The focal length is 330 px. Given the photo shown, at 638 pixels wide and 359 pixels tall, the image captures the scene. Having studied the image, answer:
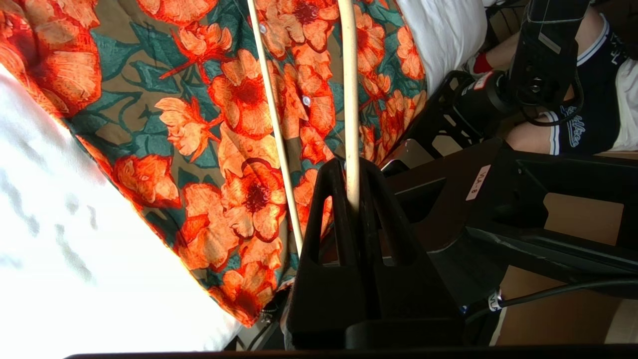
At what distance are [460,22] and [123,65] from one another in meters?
0.612

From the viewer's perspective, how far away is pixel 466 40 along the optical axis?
2.197 feet

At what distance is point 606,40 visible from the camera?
1124 millimetres

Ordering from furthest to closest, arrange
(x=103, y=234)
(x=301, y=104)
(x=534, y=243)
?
(x=301, y=104) > (x=103, y=234) > (x=534, y=243)

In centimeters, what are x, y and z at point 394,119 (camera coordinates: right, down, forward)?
(12.8, -10.6, 54.0)

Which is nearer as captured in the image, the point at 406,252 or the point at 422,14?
the point at 406,252

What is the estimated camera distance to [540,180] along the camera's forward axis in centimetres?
26.7

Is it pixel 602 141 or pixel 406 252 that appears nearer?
pixel 406 252

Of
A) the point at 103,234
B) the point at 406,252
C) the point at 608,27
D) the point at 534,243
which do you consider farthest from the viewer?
the point at 608,27

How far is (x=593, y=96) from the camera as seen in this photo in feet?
3.724

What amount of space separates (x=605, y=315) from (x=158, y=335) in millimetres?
1022

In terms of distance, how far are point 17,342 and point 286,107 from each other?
351 mm

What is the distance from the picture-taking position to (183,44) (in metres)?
0.357

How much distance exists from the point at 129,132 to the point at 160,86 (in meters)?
0.060

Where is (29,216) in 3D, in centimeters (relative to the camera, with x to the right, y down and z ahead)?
(-25.3, 2.9, 28.3)

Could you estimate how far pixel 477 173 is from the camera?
28.1 cm

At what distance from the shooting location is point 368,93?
49.9 cm

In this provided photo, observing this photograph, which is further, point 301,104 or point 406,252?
point 301,104

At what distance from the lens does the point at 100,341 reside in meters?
0.307

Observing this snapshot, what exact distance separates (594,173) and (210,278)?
364 mm

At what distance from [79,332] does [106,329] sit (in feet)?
0.070

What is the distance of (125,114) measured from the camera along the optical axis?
1.072 ft

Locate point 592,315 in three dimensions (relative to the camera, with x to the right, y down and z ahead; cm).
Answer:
(71.5, 34.3, 82.9)
